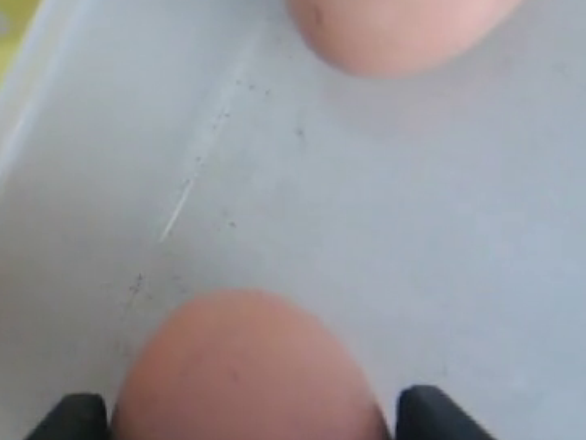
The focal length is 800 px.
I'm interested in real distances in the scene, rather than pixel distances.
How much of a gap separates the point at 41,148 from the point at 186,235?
0.036 meters

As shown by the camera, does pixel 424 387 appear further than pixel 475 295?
No

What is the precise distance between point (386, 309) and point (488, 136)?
3.7 cm

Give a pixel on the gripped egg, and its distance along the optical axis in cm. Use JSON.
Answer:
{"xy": [251, 423], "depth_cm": 10.0}

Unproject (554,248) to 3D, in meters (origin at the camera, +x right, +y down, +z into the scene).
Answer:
(0.046, 0.005, 0.144)

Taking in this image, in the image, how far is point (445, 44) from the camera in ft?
0.403

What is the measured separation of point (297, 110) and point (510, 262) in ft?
0.159

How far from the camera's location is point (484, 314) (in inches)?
5.68

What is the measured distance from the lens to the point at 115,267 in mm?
154

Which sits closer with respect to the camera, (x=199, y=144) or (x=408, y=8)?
(x=408, y=8)

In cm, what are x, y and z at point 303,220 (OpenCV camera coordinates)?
(0.2, 0.0, 15.1)

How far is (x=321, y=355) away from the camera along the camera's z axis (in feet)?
0.362

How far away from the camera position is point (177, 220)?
154 millimetres

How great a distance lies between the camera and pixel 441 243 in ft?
0.482

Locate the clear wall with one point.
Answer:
[34, 180]

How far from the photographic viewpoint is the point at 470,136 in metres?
0.149

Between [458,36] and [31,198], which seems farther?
[31,198]

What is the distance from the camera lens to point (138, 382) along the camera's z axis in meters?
0.108
